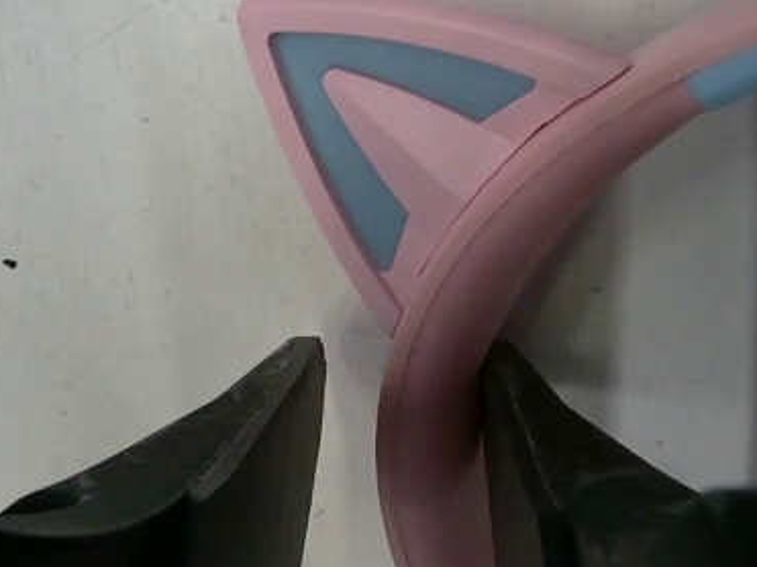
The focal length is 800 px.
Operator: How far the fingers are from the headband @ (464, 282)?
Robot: 0.038 meters.
